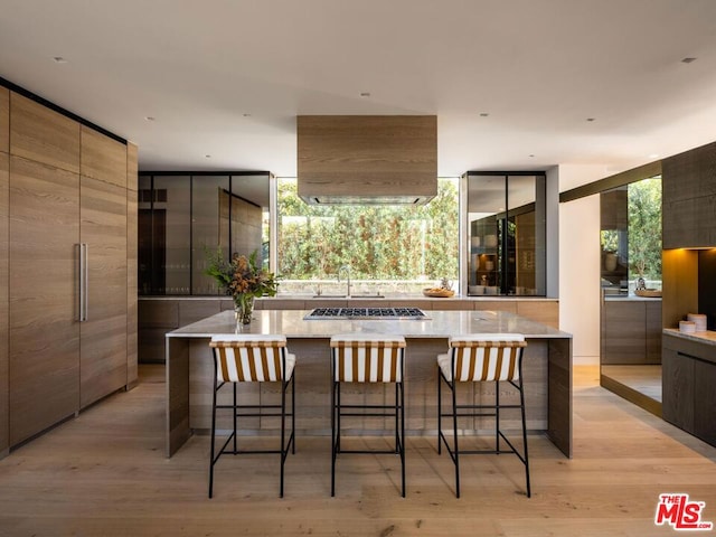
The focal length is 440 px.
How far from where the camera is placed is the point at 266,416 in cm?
353

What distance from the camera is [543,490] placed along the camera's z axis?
2.74 m

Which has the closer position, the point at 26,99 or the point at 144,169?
the point at 26,99

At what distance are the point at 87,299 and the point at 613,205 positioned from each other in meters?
5.31

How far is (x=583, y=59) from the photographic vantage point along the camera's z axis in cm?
285

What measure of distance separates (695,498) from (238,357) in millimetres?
2929

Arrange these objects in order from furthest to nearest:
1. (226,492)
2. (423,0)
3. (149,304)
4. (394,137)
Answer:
(149,304) → (394,137) → (226,492) → (423,0)

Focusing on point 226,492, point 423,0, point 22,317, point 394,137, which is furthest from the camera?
point 394,137

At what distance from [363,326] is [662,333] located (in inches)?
108

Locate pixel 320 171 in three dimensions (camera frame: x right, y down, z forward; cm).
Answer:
(-34, -88, 400)

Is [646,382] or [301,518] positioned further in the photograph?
[646,382]

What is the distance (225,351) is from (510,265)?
472cm

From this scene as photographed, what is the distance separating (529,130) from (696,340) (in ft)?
7.78

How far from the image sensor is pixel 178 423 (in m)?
3.35

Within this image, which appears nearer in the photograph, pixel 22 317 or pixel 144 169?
pixel 22 317

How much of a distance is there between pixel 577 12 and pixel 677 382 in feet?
10.4

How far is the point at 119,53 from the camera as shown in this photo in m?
2.77

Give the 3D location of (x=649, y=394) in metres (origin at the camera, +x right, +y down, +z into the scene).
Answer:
(2.76, 1.19, 4.18)

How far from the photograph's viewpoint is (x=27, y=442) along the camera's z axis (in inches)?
134

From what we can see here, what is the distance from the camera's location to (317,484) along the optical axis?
2.82 meters

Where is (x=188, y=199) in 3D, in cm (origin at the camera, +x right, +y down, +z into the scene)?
(-249, -101, 646)

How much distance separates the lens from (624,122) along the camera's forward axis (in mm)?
4129

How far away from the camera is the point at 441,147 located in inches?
199
